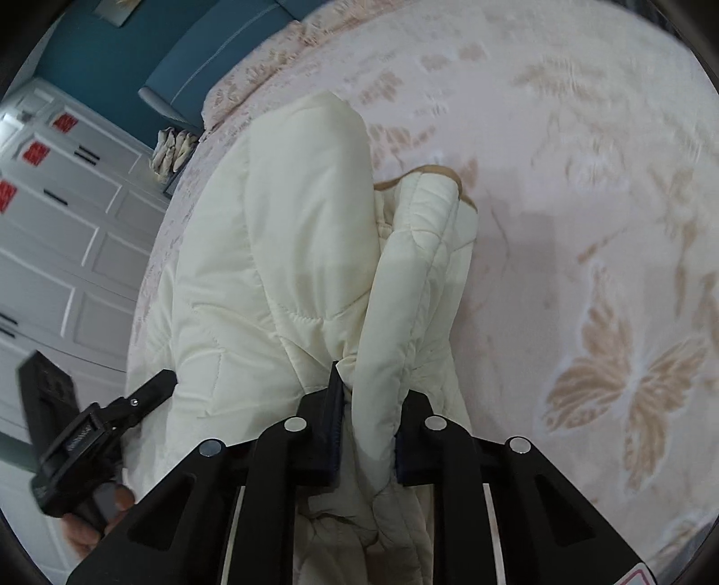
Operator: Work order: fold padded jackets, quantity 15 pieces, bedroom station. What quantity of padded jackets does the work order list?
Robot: 15 pieces
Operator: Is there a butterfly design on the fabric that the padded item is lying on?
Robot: Yes, there is a butterfly design on the fabric.
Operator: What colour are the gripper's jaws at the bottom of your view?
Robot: The gripper's jaws are black.
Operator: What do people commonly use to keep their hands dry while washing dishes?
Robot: Rubber gloves
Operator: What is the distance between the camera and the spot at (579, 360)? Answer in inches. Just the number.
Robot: 4.7
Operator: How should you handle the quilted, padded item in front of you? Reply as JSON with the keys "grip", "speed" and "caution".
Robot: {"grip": "gentle but firm, gathering a fold of the fabric", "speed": "slow", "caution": "avoid snagging or tearing the fabric"}
